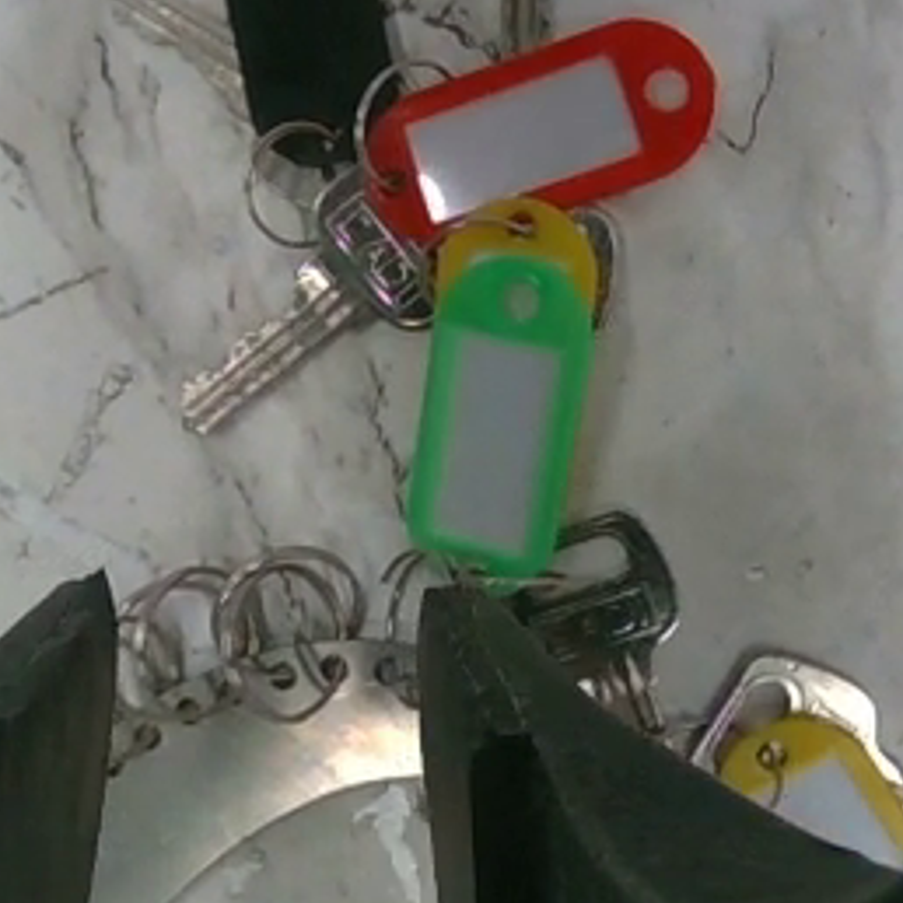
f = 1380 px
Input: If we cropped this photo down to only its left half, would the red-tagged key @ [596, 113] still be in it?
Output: no
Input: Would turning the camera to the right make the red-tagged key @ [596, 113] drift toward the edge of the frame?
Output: no
